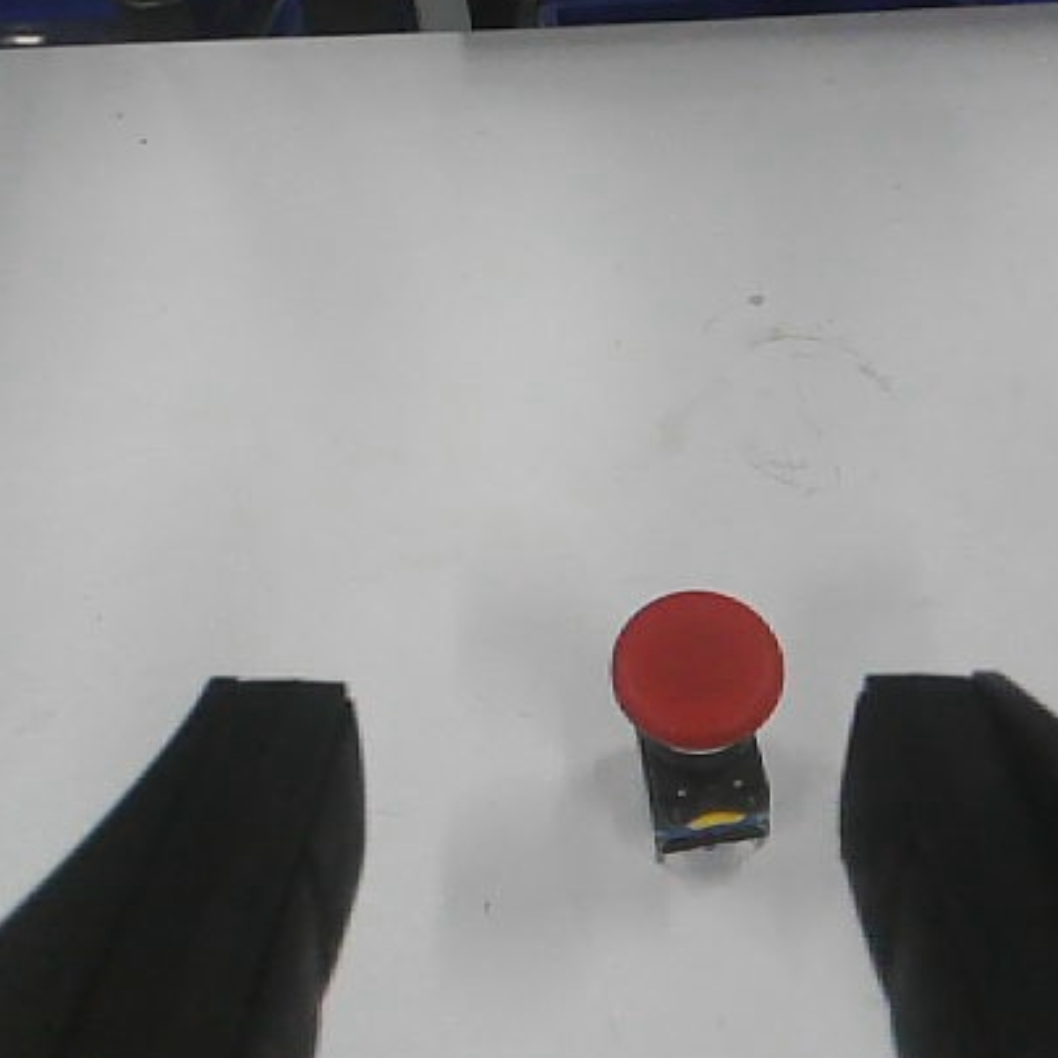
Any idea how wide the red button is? It's about 0.037 m across.
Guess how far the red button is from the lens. Close to 0.288 m.
